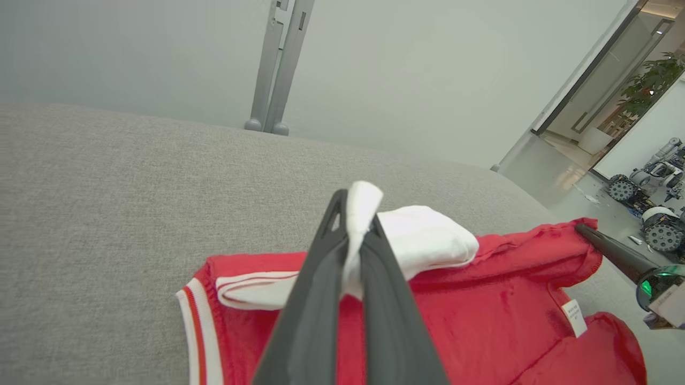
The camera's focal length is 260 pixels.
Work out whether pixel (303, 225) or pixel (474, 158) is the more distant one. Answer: pixel (474, 158)
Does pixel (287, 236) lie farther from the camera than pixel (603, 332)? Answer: No
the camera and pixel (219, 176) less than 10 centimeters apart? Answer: No
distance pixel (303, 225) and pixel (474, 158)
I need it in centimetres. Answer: 98.4
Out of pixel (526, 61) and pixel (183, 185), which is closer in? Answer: pixel (183, 185)
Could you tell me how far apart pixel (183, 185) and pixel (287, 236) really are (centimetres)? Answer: 10.4
